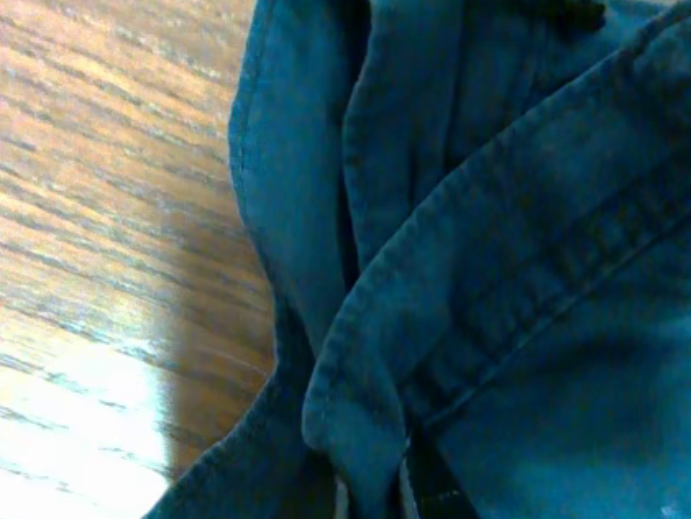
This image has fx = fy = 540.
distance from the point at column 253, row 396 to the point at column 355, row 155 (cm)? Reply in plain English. The direct distance between the point at column 253, row 396 and the point at column 355, row 155 works out to 5.2 cm.
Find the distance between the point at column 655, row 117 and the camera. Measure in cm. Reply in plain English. The point at column 655, row 117 lies at roughly 11.3 cm from the camera.
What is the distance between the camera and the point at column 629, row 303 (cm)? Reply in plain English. By my estimate, the point at column 629, row 303 is 11.4 cm from the camera.
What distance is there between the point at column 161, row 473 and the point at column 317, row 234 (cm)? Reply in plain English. Measured in 3D, the distance from the point at column 161, row 473 to the point at column 317, row 234 is 5.6 cm.
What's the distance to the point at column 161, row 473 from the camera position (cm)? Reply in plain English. Relative to the camera, the point at column 161, row 473 sits at a depth of 10.5 cm.
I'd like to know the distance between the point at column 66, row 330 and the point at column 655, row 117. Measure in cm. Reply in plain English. Taking depth into account, the point at column 66, row 330 and the point at column 655, row 117 are 12.9 cm apart.
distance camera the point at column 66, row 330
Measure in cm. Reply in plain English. Along the camera's viewing axis, the point at column 66, row 330 is 10.4 cm out.
